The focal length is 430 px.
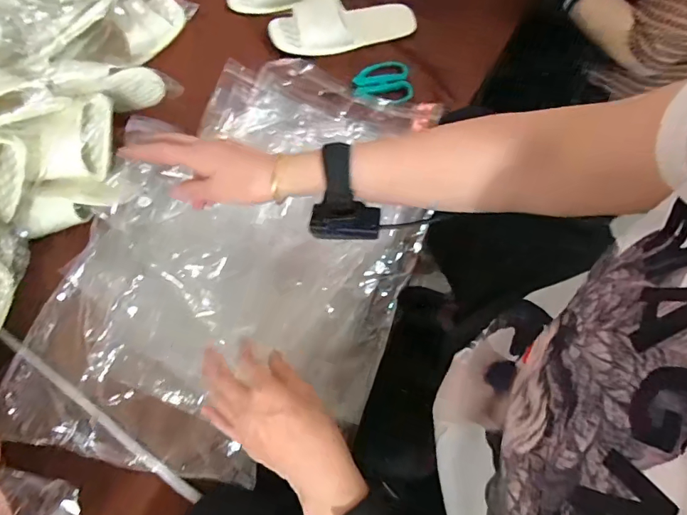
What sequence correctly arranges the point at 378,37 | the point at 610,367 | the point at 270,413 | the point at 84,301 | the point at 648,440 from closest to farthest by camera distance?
1. the point at 648,440
2. the point at 610,367
3. the point at 270,413
4. the point at 84,301
5. the point at 378,37

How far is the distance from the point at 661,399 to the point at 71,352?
0.512 meters

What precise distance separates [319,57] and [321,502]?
1.995 feet

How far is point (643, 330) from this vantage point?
0.754 feet

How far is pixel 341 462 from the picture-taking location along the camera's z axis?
344 millimetres

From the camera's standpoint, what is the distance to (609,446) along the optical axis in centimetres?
23.4

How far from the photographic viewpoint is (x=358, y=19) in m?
0.693

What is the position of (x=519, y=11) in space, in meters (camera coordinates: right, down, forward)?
(0.329, -0.464, 0.808)

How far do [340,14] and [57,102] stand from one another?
1.428 ft

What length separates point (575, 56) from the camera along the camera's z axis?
2.607 ft

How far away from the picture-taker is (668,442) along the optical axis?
0.215 m

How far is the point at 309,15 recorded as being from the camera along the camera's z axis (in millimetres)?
679

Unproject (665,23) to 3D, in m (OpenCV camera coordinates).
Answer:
(0.471, -0.346, 0.638)

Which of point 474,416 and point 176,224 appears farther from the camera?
point 176,224

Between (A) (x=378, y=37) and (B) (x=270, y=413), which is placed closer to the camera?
(B) (x=270, y=413)

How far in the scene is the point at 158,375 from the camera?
47.0 cm

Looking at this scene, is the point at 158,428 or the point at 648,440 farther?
the point at 158,428

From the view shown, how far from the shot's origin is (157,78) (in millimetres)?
561

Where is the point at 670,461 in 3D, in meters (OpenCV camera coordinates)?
(0.150, 0.093, 0.208)

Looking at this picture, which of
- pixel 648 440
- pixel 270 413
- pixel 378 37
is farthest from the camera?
pixel 378 37

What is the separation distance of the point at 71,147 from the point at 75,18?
5.93 inches

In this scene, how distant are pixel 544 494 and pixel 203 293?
359mm

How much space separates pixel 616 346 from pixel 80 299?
0.510m
